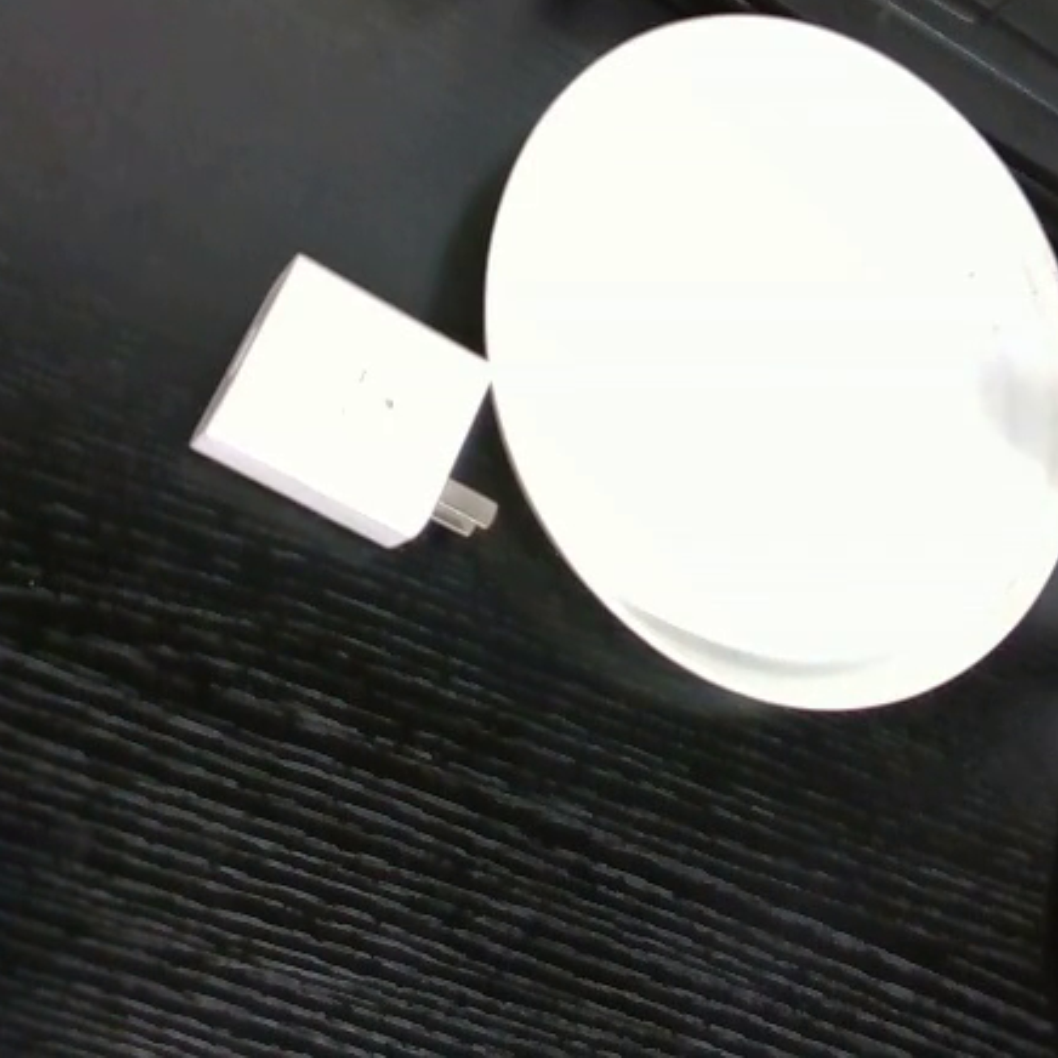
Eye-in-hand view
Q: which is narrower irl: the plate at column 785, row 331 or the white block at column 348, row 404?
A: white block
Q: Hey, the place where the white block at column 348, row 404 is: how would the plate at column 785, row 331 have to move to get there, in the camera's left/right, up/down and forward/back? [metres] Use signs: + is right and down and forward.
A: -0.110, 0.027, -0.088
